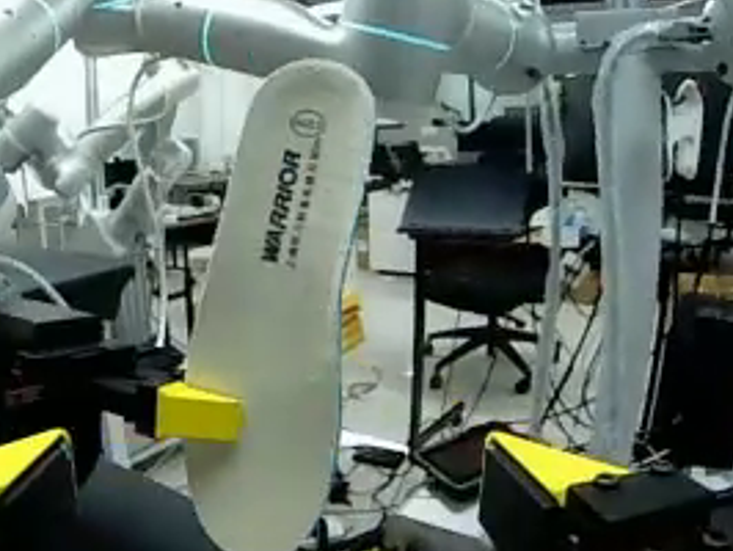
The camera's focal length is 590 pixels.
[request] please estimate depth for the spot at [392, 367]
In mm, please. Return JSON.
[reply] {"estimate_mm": 2740}
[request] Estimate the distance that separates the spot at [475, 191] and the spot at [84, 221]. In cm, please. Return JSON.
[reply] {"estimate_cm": 136}
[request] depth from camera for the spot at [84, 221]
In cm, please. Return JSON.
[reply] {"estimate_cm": 192}
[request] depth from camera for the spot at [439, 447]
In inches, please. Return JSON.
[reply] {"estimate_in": 51}
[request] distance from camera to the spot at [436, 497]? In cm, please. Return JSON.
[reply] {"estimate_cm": 115}
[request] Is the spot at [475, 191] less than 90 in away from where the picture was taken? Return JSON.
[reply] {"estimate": true}
